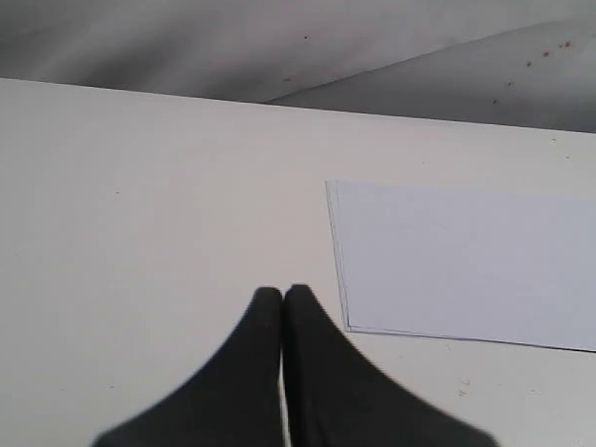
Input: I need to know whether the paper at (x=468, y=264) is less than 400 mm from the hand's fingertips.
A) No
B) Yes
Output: B)
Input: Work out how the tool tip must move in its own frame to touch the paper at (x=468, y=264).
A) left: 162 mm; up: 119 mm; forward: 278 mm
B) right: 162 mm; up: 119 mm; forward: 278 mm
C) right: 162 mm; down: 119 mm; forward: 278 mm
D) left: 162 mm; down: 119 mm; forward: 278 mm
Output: C)
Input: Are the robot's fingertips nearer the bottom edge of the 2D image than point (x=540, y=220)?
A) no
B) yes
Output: B)
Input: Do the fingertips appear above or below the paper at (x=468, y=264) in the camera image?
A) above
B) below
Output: B)
